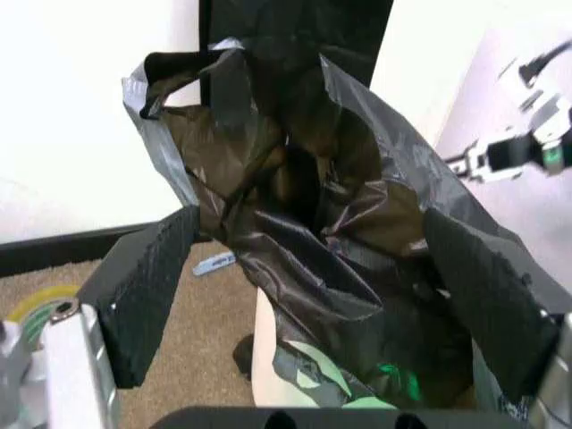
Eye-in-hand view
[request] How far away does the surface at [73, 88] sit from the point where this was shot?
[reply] 39.1 centimeters
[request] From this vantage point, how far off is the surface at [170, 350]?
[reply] 46.4 centimeters
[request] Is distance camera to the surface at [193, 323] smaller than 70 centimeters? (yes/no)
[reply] Yes
